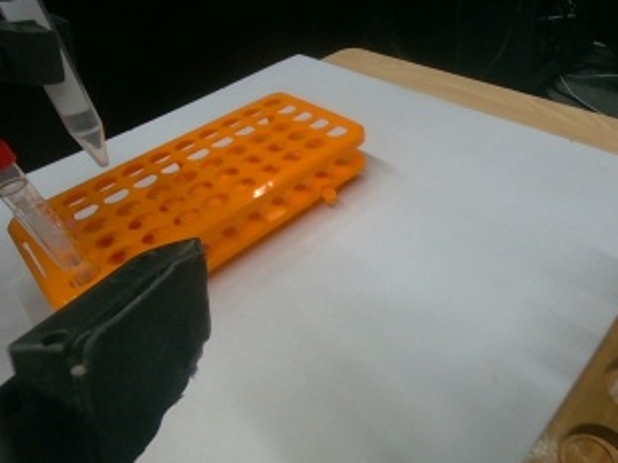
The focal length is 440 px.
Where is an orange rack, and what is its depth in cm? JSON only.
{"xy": [236, 176], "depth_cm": 31.8}
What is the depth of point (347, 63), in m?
0.62
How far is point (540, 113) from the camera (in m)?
0.48
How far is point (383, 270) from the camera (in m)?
0.30
